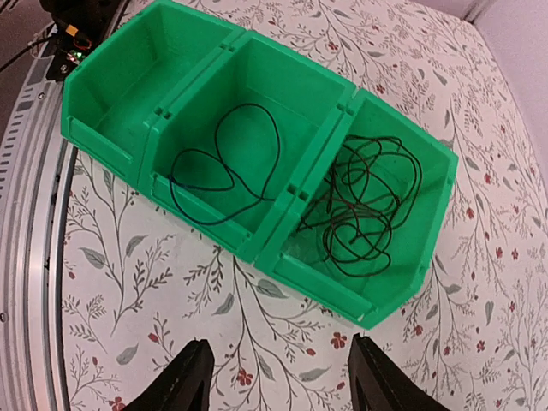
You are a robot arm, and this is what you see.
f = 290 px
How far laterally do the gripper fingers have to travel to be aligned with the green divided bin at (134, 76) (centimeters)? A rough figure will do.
17 centimeters to the left
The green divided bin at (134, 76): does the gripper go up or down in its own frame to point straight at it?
up
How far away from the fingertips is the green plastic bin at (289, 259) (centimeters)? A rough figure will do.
about 13 centimeters
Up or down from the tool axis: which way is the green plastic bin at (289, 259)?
down
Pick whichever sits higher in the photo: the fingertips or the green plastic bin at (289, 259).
the green plastic bin at (289, 259)
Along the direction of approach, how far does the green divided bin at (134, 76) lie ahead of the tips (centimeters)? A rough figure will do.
about 27 centimeters
